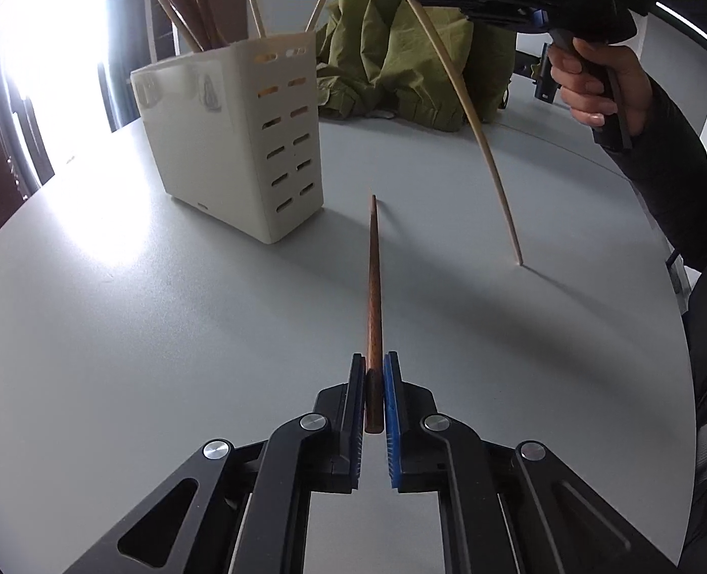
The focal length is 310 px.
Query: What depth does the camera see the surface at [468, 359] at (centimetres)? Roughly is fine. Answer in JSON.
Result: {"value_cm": 18}
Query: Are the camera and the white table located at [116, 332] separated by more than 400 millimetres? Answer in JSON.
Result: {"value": false}
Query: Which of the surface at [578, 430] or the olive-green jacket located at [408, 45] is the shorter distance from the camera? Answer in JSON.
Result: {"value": "surface at [578, 430]"}
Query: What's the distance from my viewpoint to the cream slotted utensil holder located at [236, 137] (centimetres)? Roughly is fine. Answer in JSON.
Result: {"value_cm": 18}
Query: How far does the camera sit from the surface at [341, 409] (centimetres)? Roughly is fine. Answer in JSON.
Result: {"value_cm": 9}
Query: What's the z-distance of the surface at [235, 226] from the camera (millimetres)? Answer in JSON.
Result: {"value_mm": 258}
